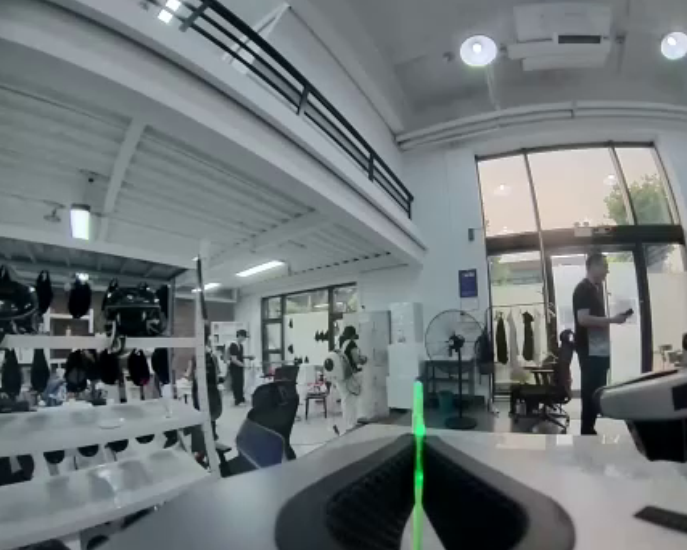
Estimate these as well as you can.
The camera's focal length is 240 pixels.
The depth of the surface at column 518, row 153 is 3.58 m.
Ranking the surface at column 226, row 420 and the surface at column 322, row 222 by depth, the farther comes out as the surface at column 226, row 420.
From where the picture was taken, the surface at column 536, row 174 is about 3.32 m away.
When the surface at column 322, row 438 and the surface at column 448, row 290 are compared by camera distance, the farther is the surface at column 448, row 290.
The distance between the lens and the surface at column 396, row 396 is 3.27 m.
